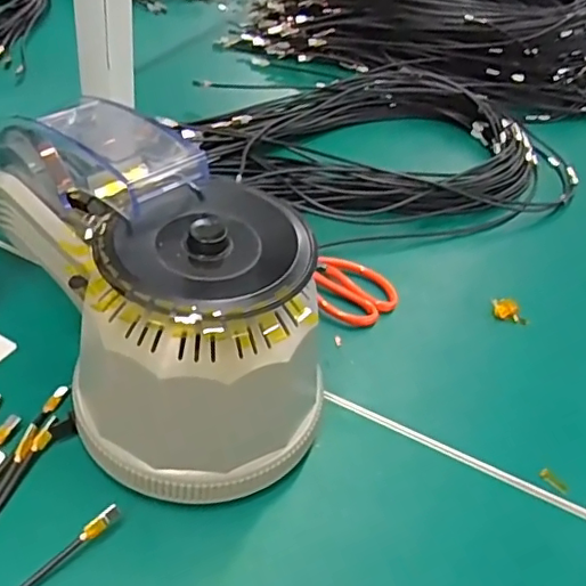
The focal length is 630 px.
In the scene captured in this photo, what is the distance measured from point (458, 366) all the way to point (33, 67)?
628 millimetres

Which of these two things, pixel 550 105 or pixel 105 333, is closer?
pixel 105 333

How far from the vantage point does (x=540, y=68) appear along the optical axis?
90.3cm

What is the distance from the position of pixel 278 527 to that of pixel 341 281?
0.231 meters

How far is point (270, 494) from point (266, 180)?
335 millimetres

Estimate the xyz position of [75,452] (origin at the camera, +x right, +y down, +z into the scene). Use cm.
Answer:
(-13.6, 10.0, 39.0)

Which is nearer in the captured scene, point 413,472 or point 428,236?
point 413,472

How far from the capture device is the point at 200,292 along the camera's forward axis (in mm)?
318

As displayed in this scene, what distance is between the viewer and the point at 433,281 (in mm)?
584

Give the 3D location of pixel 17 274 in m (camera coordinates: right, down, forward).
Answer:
(-0.221, -0.015, 0.503)

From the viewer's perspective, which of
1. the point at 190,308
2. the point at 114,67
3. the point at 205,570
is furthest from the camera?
the point at 114,67

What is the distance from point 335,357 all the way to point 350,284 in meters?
0.080

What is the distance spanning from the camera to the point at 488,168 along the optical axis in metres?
0.700

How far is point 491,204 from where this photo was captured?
64.5 centimetres

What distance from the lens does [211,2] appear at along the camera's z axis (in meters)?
1.042

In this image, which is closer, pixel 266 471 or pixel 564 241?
pixel 266 471

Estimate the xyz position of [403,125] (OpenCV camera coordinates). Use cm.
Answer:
(13.9, -21.1, 81.4)

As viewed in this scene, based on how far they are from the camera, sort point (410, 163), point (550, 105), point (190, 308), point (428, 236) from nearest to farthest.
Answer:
1. point (190, 308)
2. point (428, 236)
3. point (410, 163)
4. point (550, 105)

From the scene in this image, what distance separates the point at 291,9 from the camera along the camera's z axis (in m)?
0.955

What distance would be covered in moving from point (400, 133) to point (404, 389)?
0.427 metres

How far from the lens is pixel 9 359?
1.456 ft

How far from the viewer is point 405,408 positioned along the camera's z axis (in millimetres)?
473

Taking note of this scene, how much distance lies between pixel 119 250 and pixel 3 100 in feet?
1.660
